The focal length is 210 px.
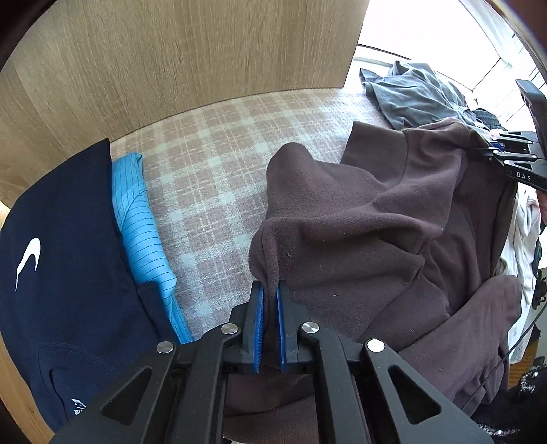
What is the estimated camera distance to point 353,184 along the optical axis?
0.514 feet

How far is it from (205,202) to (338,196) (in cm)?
10.3

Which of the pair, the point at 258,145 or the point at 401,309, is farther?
the point at 258,145

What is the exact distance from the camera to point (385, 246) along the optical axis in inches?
5.02

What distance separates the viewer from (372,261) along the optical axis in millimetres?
125

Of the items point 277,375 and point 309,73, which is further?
point 309,73

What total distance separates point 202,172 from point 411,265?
0.18 metres

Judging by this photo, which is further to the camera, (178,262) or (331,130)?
(331,130)

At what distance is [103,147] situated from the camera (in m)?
0.13

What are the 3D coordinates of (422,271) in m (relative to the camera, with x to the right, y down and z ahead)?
(0.131, 0.036, 0.147)

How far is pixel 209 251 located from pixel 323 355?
115 millimetres

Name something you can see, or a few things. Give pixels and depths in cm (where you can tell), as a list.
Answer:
- white logo (35, 247)
- pink-and-white checked bed cover (205, 178): 17.0 cm
- dark brown fleece garment (376, 219): 12.2 cm
- folded light blue striped shirt (140, 222): 13.0 cm

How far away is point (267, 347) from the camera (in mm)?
103

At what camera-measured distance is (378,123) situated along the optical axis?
218mm

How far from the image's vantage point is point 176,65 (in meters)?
0.14

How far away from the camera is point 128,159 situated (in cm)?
14.2

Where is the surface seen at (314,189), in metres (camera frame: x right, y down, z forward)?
(0.029, -0.028, 0.141)

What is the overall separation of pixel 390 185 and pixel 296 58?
177 mm
